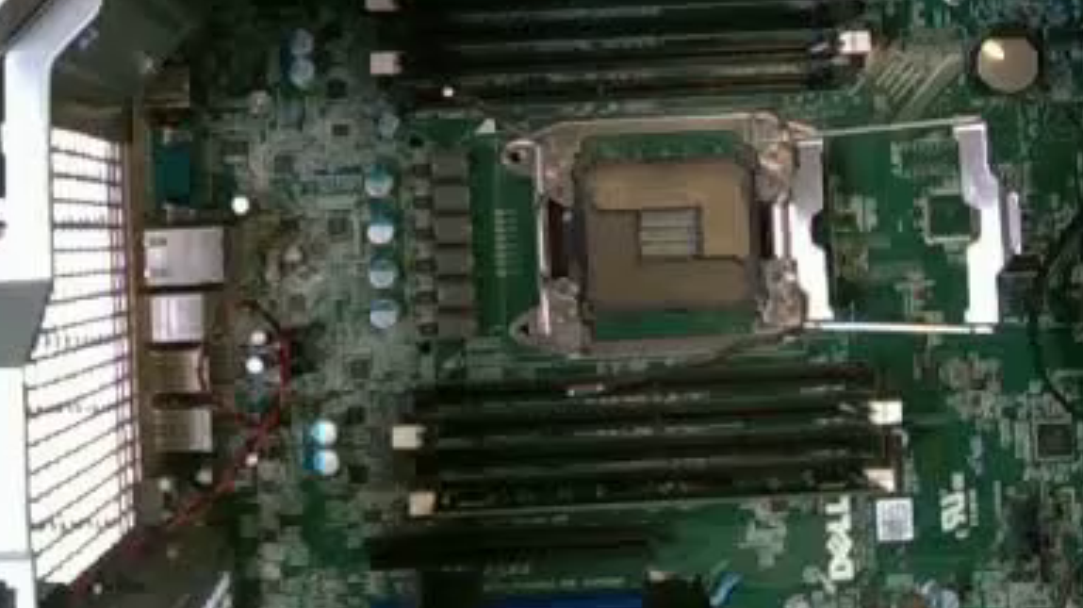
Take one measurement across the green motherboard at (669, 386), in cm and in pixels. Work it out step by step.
Real size: about 25.8 cm
Endpoints: (223, 416), (1030, 363)
Size in pixels = sqrt((1030 - 223)^2 + (416 - 363)^2) = 809 px
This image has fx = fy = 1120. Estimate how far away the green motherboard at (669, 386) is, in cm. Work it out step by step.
Depth = focal length * real size / size in pixels = 1120 * 25.8 / 809 = 35.7 cm
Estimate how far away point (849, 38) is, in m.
0.343
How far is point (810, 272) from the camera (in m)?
0.346
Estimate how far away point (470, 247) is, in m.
0.354
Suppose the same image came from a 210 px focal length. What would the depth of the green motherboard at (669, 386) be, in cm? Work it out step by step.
Depth = focal length * real size / size in pixels = 210 * 25.8 / 809 = 6.7 cm
